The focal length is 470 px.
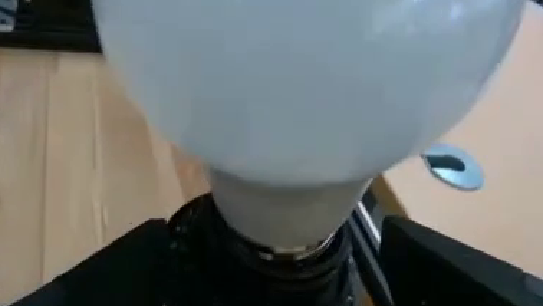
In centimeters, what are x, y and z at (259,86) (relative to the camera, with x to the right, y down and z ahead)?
(-0.2, -0.9, 6.4)

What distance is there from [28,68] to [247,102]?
490 mm

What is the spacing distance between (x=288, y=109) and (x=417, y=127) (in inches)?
0.77

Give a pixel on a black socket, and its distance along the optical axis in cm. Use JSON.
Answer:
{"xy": [262, 290], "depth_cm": 9.9}

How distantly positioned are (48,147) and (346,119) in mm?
397

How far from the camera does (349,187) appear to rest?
0.08m

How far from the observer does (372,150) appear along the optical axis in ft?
0.23

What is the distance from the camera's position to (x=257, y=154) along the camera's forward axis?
70 mm

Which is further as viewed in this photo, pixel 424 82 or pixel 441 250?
pixel 441 250

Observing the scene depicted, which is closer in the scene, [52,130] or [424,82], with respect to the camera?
[424,82]

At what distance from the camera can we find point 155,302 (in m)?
0.10

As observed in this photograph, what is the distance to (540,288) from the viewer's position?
7.2 centimetres

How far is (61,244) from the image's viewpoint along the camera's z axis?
33.8cm

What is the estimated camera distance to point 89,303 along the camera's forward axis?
0.06 m

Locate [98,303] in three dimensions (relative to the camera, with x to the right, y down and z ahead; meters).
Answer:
(-0.024, 0.021, 0.064)

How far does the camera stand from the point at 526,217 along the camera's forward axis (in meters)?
0.51

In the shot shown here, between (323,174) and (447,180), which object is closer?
(323,174)

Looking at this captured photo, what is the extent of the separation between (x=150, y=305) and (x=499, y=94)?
2.456ft
